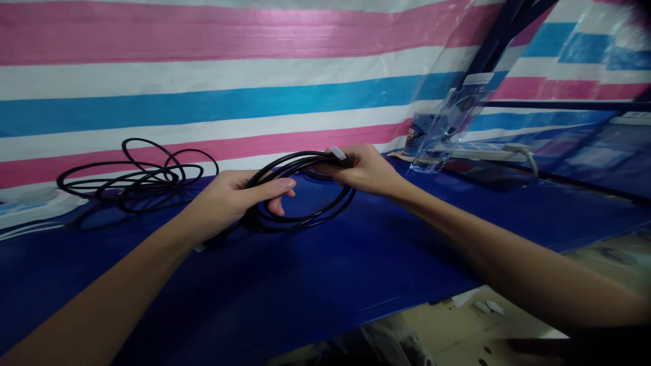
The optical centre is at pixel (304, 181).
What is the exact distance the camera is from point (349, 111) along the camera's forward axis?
0.407 metres

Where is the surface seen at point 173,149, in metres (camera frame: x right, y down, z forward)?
(-0.325, -0.107, 0.398)

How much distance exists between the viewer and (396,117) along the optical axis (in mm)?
433

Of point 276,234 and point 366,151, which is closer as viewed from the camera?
point 366,151

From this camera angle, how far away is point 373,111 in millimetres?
412

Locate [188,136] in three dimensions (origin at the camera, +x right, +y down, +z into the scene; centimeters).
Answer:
(-28.2, -14.7, 38.9)

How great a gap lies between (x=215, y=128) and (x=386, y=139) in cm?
48.0

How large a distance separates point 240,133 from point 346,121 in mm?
270

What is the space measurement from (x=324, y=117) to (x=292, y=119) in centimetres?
8.1

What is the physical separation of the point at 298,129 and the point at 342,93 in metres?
0.149

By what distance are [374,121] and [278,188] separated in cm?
41.2

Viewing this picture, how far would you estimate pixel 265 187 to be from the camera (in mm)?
137

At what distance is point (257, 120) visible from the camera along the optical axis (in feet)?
1.275

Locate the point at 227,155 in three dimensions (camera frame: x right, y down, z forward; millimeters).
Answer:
(-201, -89, 422)

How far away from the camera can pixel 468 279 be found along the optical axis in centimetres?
16.5

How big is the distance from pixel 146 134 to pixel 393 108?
2.023ft

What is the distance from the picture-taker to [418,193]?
16.9 cm

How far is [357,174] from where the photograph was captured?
165 millimetres

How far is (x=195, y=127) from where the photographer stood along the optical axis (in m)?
0.386
